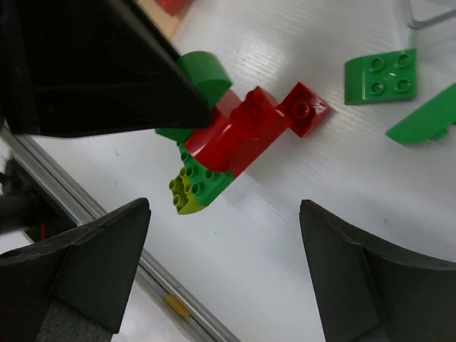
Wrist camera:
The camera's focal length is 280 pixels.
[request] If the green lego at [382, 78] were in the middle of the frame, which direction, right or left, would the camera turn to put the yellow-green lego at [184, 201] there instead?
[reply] left
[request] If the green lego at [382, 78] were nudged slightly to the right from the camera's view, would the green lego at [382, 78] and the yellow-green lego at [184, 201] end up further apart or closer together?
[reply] further apart
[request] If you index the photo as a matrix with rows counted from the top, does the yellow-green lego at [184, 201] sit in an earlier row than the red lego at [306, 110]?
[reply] no
